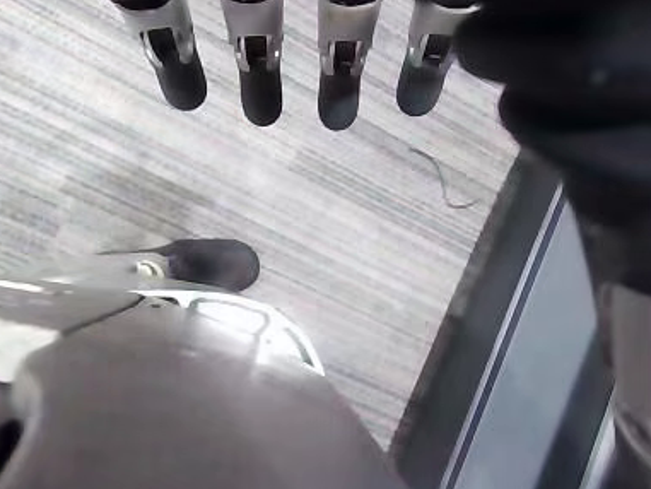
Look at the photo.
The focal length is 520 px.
pixel <624, 269> distance from lens = 7.3 centimeters
pixel <491, 264> distance from lens = 61.9 centimeters
pixel <475, 332> distance from lens = 56.7 centimeters
pixel <216, 197> distance from lens = 56.8 centimeters
pixel <569, 301> distance from lens = 52.6 centimeters
pixel <344, 180> distance from lens = 60.1 centimeters
Distance (pixel <569, 301>, pixel <491, 264>) = 11.0 centimeters
depth at pixel <499, 474> = 50.3 centimeters
